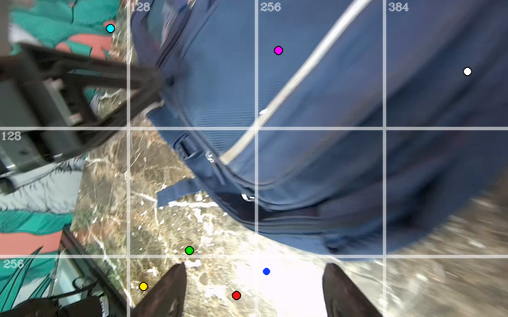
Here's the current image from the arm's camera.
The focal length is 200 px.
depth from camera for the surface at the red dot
253 mm
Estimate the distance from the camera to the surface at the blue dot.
236 mm
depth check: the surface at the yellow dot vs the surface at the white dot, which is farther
the surface at the yellow dot
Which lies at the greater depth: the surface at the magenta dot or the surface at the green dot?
the surface at the green dot
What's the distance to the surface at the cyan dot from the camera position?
575 mm
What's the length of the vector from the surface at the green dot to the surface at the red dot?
96 mm
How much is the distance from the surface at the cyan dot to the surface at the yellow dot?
646 mm
